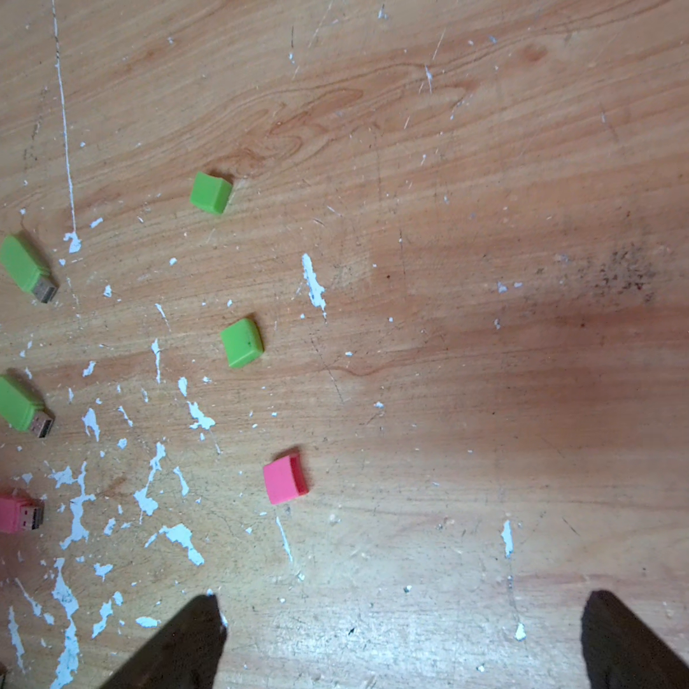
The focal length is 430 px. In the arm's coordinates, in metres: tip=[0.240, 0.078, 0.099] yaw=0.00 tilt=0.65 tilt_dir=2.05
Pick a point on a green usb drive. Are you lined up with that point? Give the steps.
Green usb drive: pixel (11, 399)
Spot straight below the gripper: (476, 528)
Gap right in the picture ~ -0.285 m
Gap up in the picture ~ 0.051 m
Picture right, in the arm's axes = (cos(yaw), sin(yaw)) = (cos(0.00), sin(0.00)) = (1.000, 0.000)
Picture up, in the arm's axes = (-sin(yaw), cos(yaw)) = (0.000, 1.000)
Move = gap right * picture right + gap up * picture up = -0.285 * (1.000, 0.000) + 0.051 * (0.000, 1.000) = (-0.285, 0.051) m
Goal = tip + move = (0.240, 0.078) + (-0.285, 0.051) = (-0.045, 0.129) m
Distance to move = sqrt((-0.285)**2 + 0.051**2) = 0.290 m
Lined up (within 0.02 m)? 0.290 >= 0.02, so no
